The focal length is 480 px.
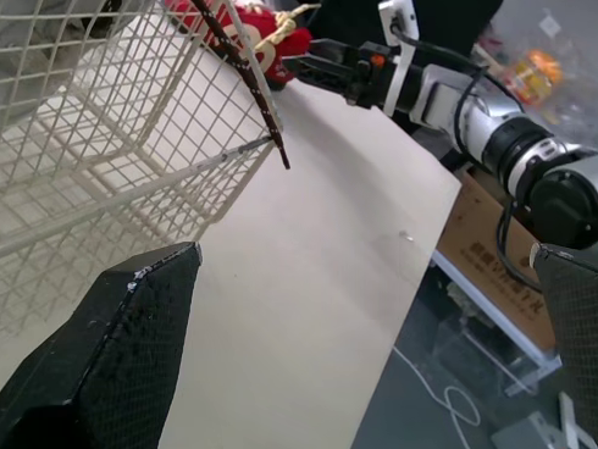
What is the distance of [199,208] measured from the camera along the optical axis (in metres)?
0.29

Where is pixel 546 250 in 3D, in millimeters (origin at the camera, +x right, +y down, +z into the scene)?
(50, 5, 95)

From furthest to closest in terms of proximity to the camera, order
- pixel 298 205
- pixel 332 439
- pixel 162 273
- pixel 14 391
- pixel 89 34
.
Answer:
pixel 298 205
pixel 332 439
pixel 89 34
pixel 162 273
pixel 14 391

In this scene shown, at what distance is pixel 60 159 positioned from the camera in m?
0.30

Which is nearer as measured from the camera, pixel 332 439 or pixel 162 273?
pixel 162 273

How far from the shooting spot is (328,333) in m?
0.34

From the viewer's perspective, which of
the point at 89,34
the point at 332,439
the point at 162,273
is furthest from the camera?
the point at 332,439

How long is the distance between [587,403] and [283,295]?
0.864ft

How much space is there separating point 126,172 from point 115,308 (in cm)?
27.6

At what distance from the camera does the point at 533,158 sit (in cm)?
39.9

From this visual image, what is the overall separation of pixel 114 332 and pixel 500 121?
17.44 inches

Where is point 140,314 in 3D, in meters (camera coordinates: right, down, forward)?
(-0.023, 0.013, 0.072)

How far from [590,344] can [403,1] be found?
0.46 m

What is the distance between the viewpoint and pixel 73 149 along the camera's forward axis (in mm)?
311

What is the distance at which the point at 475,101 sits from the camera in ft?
1.49

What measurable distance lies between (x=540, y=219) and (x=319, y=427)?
0.801 feet

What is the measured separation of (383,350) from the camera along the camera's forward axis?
35.8cm

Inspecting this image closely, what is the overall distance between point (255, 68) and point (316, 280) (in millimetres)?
176

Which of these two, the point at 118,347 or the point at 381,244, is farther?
the point at 381,244

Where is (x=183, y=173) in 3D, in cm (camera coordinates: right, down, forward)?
(-4.7, -2.1, 19.8)

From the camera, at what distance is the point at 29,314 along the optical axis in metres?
0.23

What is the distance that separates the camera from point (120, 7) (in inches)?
7.58
